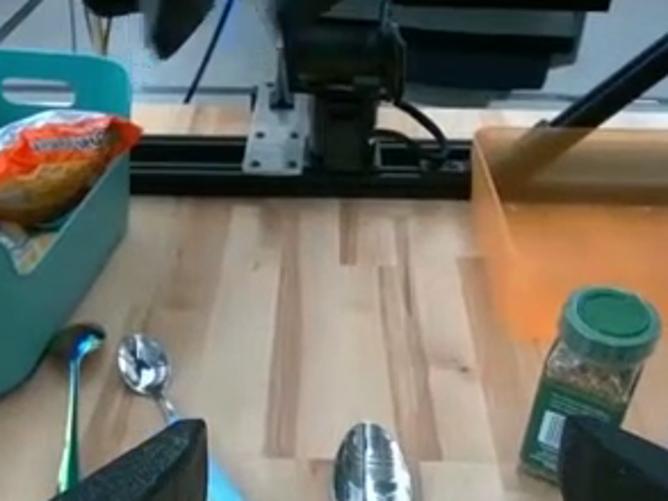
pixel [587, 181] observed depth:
61.0 centimeters.
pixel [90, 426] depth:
41.3 centimeters.
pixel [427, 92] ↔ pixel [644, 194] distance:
105.8 centimeters.
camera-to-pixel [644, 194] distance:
61.4 centimeters.
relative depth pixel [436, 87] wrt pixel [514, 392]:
118.6 centimeters.
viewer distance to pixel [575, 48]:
180.2 centimeters.
